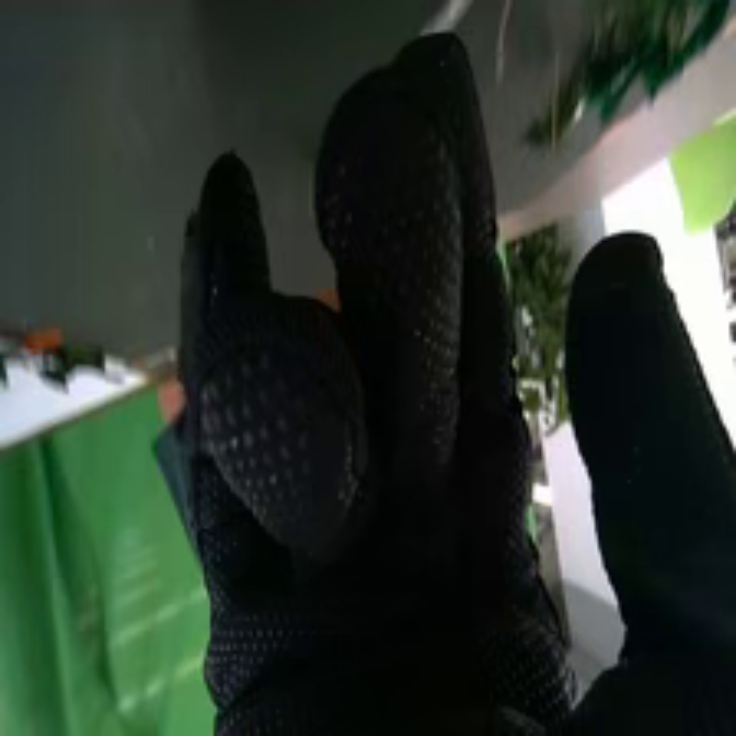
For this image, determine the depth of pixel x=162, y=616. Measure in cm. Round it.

124

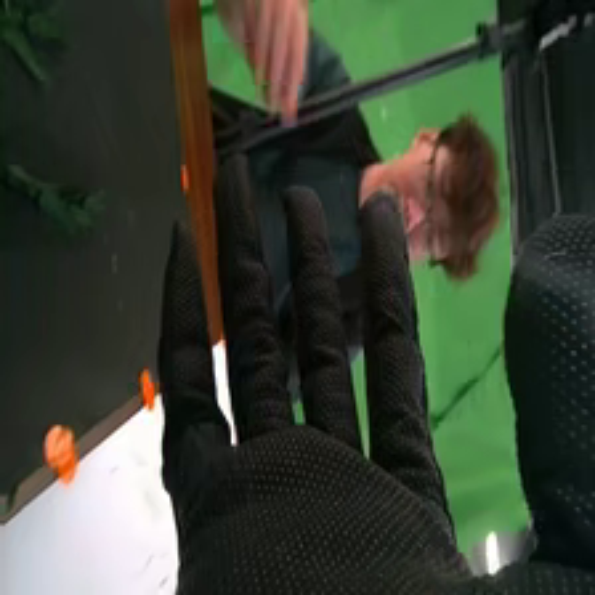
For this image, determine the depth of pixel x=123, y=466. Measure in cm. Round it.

21

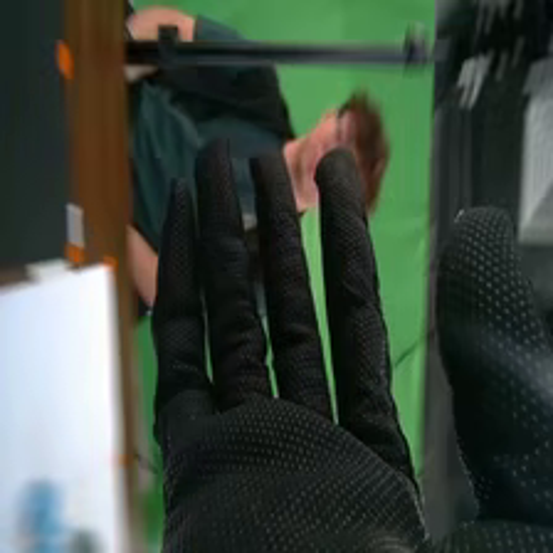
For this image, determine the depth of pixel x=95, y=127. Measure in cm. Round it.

33

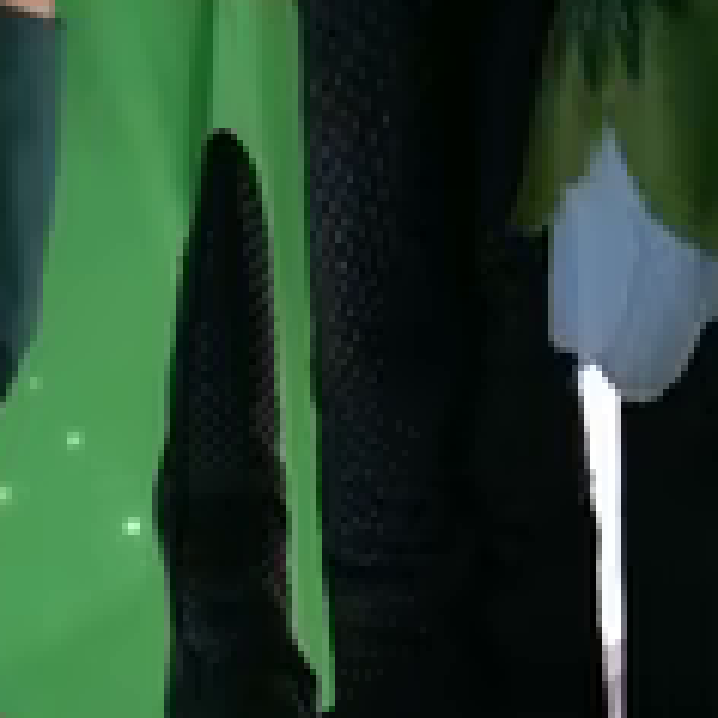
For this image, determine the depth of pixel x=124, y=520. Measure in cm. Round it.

125

